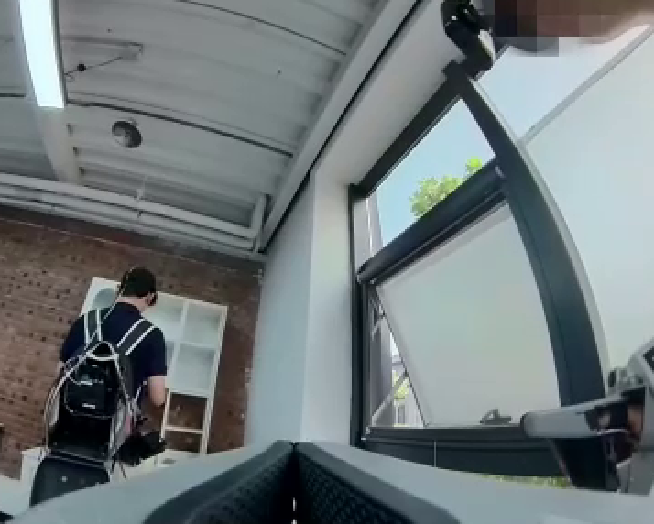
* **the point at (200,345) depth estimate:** 170.0 cm
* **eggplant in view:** No
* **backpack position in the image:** (99,378)
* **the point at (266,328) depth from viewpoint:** 192.1 cm
